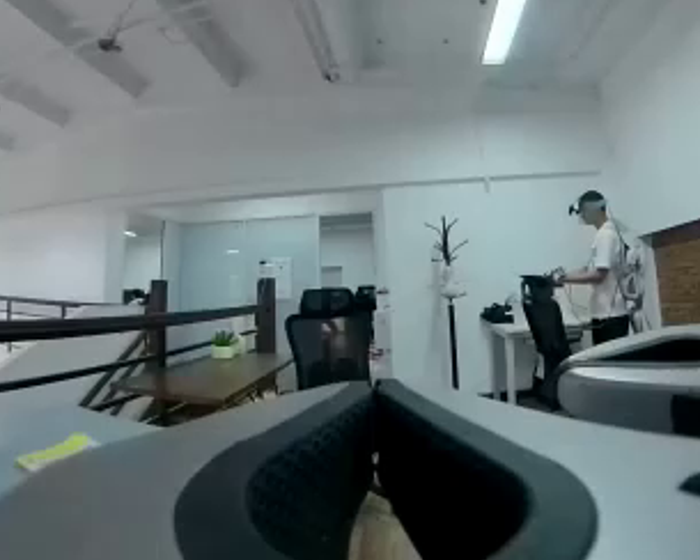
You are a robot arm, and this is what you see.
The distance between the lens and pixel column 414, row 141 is 336 centimetres.
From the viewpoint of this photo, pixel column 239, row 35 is 292 centimetres away.
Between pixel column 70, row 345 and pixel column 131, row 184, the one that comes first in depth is pixel column 70, row 345.
